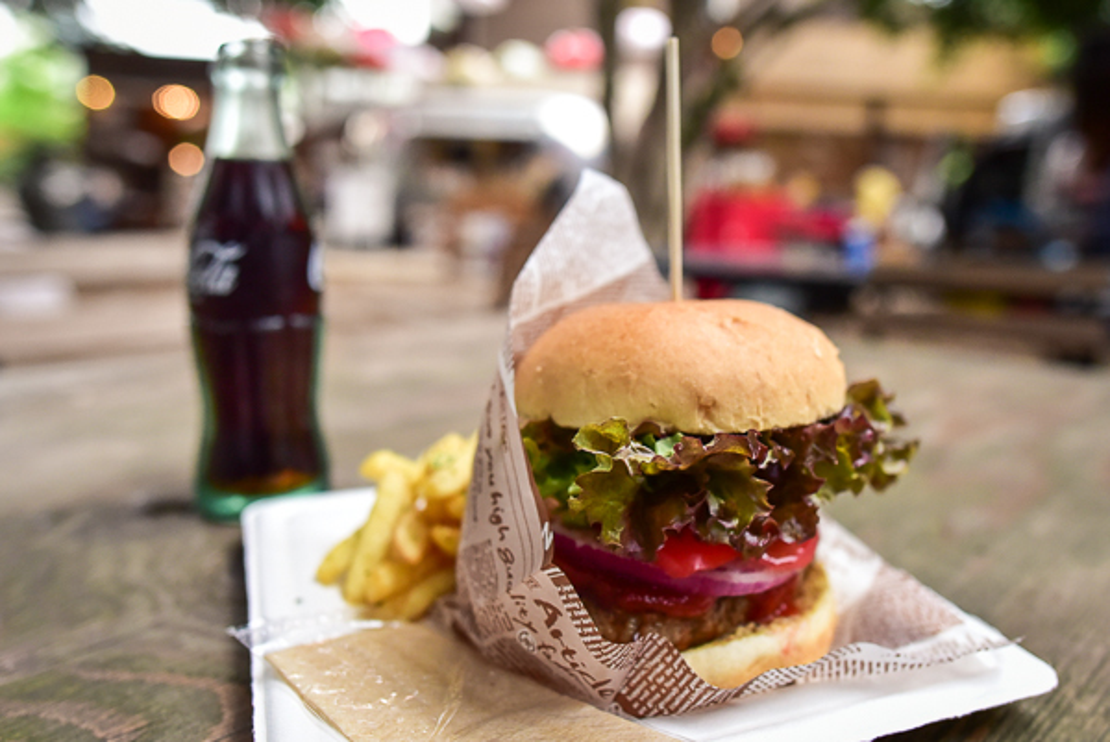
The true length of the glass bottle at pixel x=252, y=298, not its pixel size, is 18.7 cm.
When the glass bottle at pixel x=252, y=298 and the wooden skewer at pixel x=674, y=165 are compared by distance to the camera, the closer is the wooden skewer.
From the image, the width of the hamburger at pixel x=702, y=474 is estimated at 11.2 cm.
